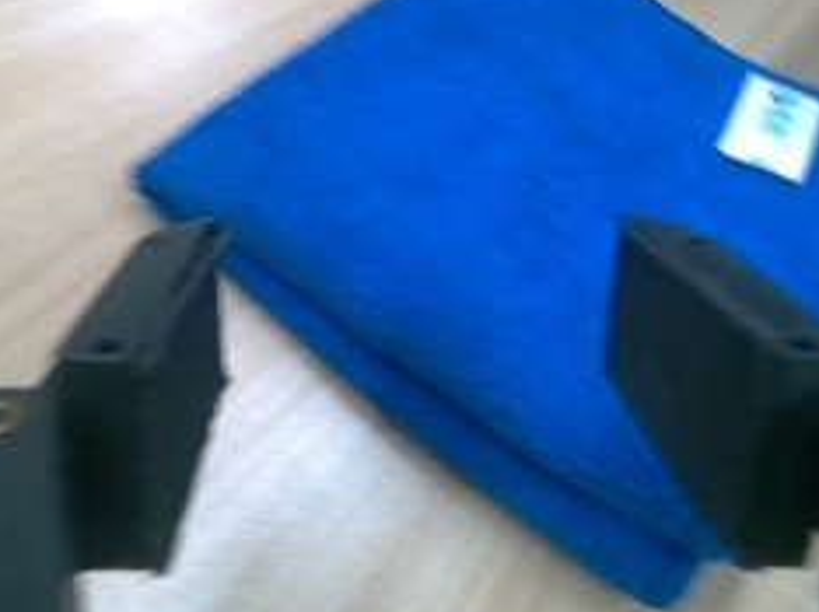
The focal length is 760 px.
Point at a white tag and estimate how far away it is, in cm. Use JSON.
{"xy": [775, 124], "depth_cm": 20.1}
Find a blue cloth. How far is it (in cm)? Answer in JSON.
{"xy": [418, 173], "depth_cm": 18.0}
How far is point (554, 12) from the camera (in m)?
0.216
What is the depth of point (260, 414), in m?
0.162
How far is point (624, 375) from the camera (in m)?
0.096
